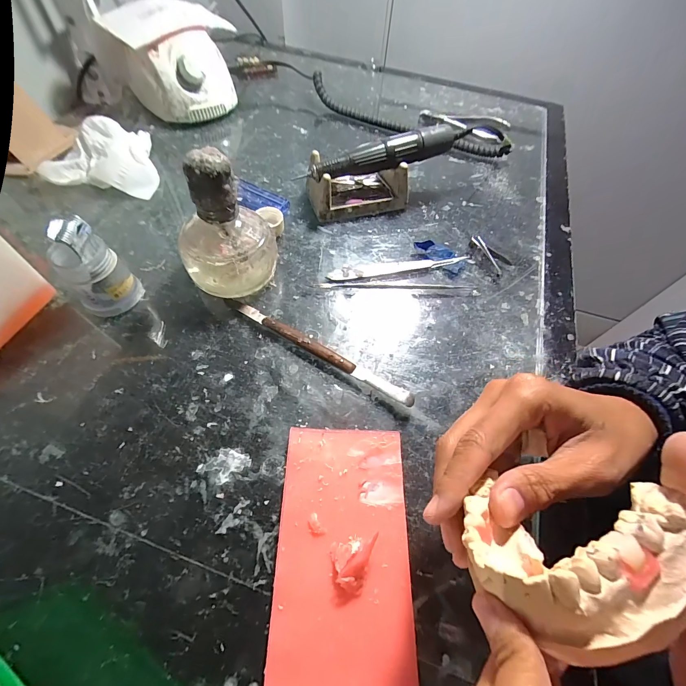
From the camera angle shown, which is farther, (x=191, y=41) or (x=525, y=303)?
(x=191, y=41)

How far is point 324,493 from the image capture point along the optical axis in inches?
7.90

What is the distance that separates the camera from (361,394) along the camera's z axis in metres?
0.238

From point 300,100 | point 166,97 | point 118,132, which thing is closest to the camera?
point 118,132

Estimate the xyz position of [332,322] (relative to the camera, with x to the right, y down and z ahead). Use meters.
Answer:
(-0.009, -0.017, 0.272)

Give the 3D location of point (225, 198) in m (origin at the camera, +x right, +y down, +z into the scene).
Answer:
(-0.082, -0.101, 0.222)

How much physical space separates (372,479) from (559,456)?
0.106m

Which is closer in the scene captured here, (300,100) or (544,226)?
(544,226)

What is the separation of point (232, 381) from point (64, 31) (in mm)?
509

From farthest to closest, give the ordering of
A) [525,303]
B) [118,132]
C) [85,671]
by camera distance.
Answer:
1. [118,132]
2. [525,303]
3. [85,671]

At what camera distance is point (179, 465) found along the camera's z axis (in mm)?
209

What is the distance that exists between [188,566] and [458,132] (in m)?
0.426

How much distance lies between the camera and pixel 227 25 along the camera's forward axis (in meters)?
0.412

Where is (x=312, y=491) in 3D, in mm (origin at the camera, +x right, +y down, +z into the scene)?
(-19, 93, 201)

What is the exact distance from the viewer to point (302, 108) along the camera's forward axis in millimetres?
478

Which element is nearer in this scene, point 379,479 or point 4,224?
point 379,479

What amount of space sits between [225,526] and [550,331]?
0.962 feet

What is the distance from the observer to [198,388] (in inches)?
9.22

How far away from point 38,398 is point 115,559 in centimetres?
12.4

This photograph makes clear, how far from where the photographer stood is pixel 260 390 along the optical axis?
0.236m

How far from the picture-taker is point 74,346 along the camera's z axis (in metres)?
0.246

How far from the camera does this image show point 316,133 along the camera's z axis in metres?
0.427

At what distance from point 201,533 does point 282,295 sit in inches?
7.23
